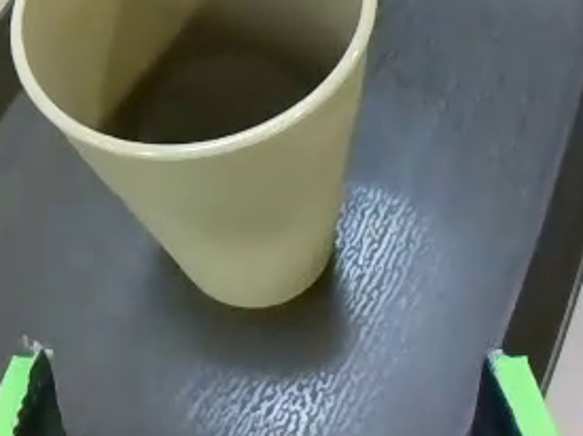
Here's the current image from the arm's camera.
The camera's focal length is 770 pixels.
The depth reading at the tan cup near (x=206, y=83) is 27.0 cm.
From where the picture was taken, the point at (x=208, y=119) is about 27.9 cm away.
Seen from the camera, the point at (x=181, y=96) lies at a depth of 26.9 cm.
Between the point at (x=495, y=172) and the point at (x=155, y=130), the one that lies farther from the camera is the point at (x=495, y=172).
